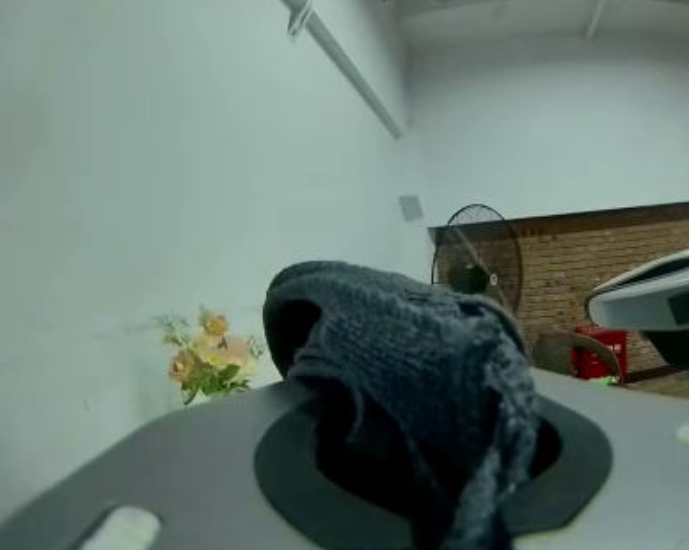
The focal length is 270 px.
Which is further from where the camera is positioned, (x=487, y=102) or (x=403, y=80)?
(x=403, y=80)

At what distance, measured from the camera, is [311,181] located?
0.964m

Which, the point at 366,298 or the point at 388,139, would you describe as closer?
the point at 366,298

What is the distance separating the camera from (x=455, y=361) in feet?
0.232

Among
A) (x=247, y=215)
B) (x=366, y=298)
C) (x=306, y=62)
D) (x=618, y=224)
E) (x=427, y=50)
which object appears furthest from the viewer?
(x=427, y=50)

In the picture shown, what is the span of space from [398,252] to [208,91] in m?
1.456

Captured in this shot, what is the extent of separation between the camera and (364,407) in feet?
0.291

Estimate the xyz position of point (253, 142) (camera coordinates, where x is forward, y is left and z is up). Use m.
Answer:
(0.717, 0.275, 0.362)

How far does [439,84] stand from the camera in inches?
69.37

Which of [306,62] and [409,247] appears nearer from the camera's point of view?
[306,62]

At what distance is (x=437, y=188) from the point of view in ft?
6.073

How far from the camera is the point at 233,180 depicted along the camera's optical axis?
67.5 cm

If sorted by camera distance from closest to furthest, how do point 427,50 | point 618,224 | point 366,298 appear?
point 366,298, point 618,224, point 427,50

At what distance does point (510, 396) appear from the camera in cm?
6.6

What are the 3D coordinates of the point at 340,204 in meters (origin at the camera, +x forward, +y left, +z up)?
(1.143, 0.026, 0.300)

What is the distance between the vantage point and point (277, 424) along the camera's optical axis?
0.079 m

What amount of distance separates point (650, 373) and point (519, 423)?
104.72 inches

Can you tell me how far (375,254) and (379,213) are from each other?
0.251 meters

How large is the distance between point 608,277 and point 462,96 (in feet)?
6.133

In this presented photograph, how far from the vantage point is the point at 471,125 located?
5.479ft

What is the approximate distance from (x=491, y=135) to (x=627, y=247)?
140.9 cm

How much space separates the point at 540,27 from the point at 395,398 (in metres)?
2.787

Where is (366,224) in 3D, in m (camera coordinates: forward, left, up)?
(1.377, -0.109, 0.261)
